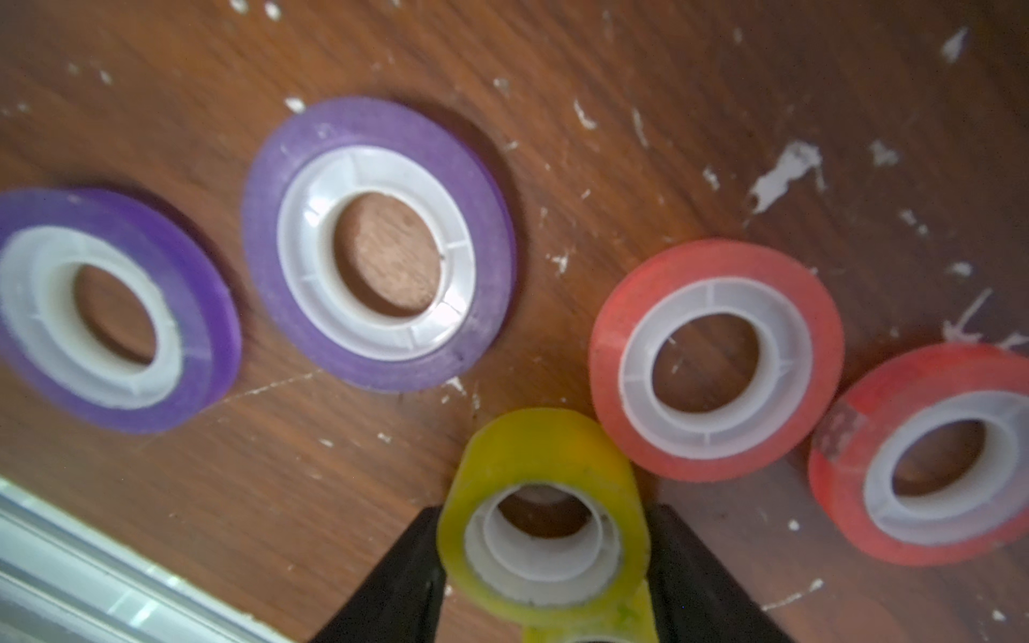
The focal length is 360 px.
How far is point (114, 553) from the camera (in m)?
0.113
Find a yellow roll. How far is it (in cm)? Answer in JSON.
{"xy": [541, 581], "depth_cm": 8.8}
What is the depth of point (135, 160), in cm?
7.9
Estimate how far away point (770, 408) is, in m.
0.083
